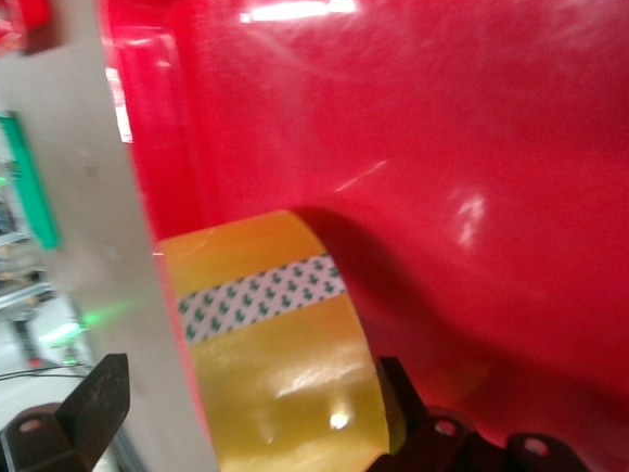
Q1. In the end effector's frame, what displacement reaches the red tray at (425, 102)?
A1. It's 5.0 centimeters right, 9.5 centimeters up and 3.7 centimeters back.

